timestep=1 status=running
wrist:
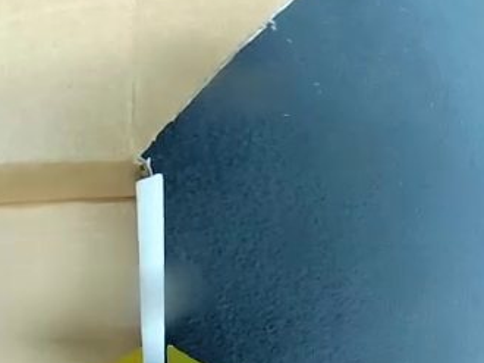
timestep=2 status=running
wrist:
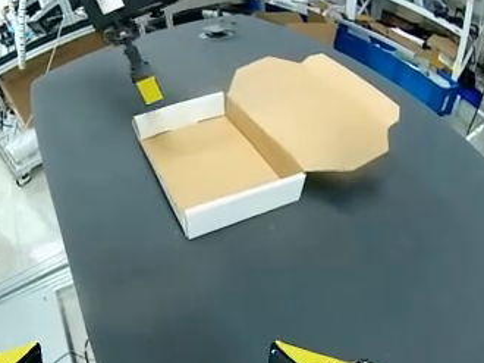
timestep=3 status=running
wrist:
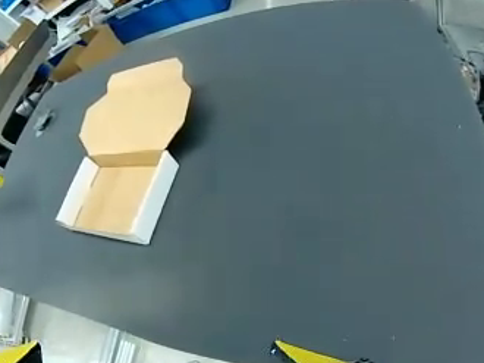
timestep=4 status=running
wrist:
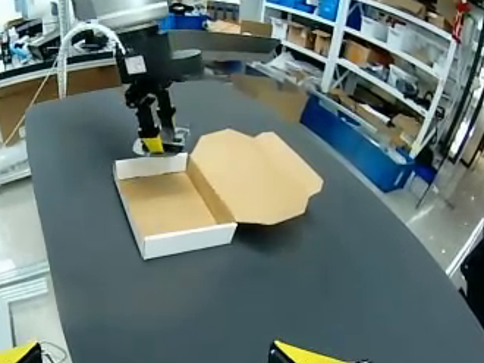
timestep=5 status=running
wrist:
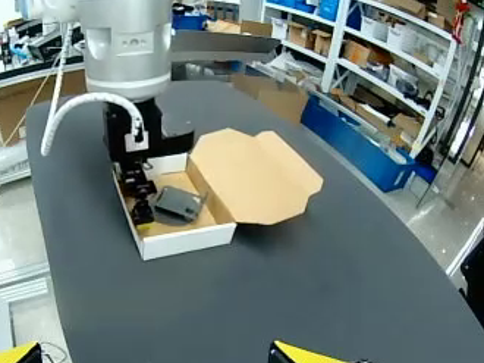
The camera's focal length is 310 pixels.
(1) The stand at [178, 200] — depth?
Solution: 49.9 centimetres
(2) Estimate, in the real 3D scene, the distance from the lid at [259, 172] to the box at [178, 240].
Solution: 19.1 centimetres
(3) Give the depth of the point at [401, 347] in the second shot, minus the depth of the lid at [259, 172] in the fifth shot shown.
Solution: -29.1 centimetres
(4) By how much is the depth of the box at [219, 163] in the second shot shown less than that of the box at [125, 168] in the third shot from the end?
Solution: 13.5 centimetres
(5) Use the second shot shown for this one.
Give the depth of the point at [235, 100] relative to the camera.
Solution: 44.0 centimetres
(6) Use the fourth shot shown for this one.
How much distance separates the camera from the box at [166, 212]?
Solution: 49.3 centimetres
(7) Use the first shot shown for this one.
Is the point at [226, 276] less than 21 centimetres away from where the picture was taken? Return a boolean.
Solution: True
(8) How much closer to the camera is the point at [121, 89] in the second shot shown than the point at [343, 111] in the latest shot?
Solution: 221.4 centimetres
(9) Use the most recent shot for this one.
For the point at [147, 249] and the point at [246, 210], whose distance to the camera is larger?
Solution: The point at [246, 210]
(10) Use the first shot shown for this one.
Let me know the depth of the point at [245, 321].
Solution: 10.6 centimetres
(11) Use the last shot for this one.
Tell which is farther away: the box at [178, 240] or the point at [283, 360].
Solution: The box at [178, 240]
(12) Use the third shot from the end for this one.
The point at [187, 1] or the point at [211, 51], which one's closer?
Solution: The point at [211, 51]
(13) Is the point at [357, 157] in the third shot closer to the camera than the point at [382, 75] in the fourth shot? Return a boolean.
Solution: True
